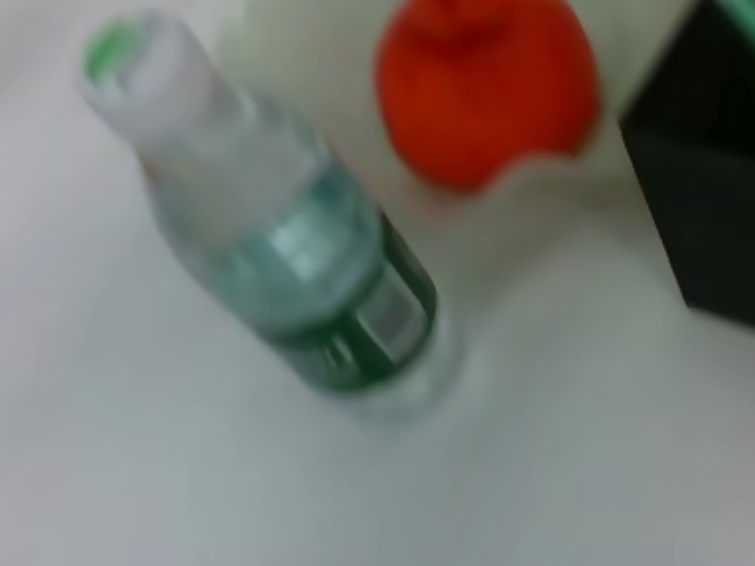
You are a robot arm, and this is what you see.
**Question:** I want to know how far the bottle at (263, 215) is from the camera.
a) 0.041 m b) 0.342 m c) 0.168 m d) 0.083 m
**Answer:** b

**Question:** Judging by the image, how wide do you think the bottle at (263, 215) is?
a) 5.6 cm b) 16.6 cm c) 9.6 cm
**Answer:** a

